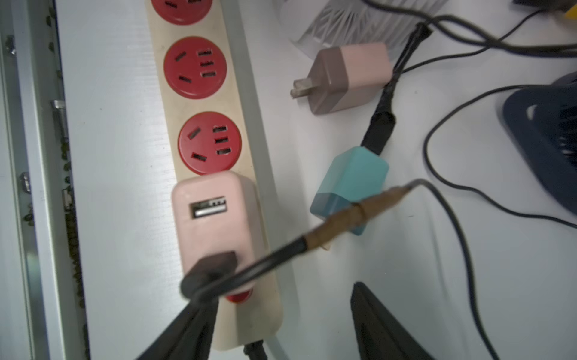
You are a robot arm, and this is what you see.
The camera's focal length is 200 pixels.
fingertips to the pink-brown adapter at (347, 78), forward component along the tool axis only?
(A) 73 mm (B) 247 mm (C) 135 mm
A
State the gripper-frame displacement from the fingertips to the pink adapter at (215, 218).
(A) right 25 mm, down 44 mm and back 5 mm (B) right 25 mm, up 44 mm and back 5 mm (C) left 25 mm, down 44 mm and back 5 mm (D) left 25 mm, up 44 mm and back 5 mm
D
Where does the teal adapter at (349, 183) sit laterally compared with the fingertips?
(A) left 38 mm (B) right 38 mm
B
sideways + vertical offset from gripper axis to the pink-brown adapter at (347, 78)
(A) left 37 mm and up 83 mm (B) right 37 mm and up 83 mm (C) right 37 mm and down 83 mm (D) left 37 mm and down 83 mm
B
wrist view, fingers at the teal adapter at (349, 183), up or down?
(A) down (B) up
B
